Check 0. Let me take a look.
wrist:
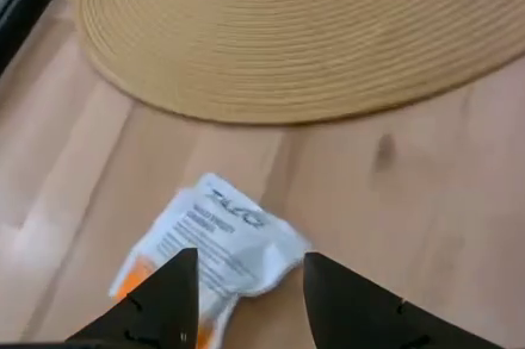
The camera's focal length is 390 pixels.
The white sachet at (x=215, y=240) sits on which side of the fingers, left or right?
Confirmed: left.
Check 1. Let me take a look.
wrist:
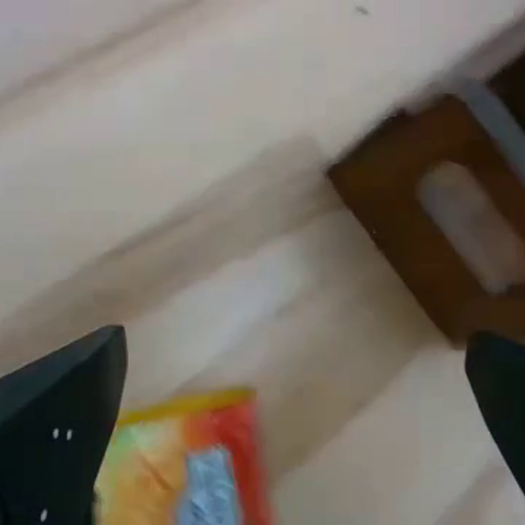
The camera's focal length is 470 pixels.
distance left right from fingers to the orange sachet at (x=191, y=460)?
Estimate: 31 millimetres left.
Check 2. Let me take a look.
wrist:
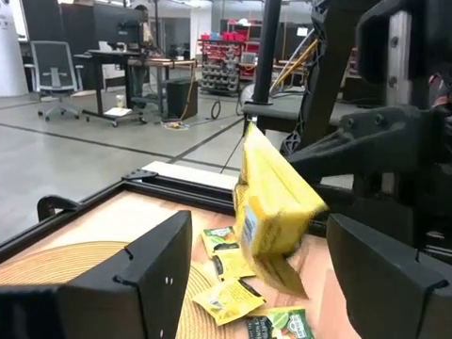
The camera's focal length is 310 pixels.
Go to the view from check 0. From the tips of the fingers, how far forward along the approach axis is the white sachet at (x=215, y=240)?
54 millimetres forward.
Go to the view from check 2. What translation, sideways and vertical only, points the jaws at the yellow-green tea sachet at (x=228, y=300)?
Go 21 millimetres left and 232 millimetres down.
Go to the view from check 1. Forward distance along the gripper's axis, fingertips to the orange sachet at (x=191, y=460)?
I'd say 14 millimetres.
